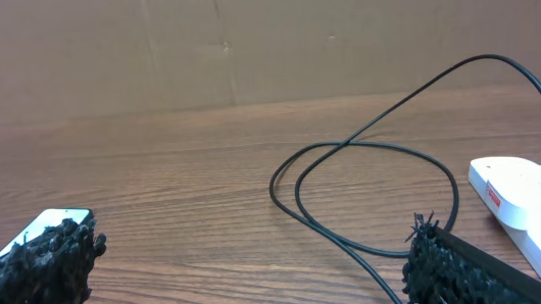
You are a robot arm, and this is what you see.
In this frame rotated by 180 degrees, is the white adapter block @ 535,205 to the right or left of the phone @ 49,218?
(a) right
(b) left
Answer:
b
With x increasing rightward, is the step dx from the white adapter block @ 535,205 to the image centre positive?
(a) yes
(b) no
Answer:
b
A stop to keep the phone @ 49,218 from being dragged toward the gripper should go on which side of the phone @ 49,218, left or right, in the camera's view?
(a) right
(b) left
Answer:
a
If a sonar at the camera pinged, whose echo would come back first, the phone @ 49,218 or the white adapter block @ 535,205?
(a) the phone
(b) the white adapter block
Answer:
b
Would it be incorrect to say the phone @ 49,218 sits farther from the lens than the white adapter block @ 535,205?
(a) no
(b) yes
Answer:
a
